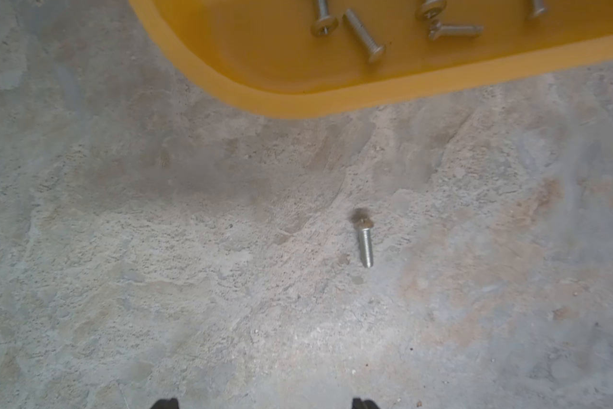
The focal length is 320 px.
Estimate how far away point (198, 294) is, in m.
0.17
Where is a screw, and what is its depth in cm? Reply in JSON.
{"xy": [377, 50], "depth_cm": 13.5}
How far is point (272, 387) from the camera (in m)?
0.18
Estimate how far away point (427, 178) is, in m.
0.15
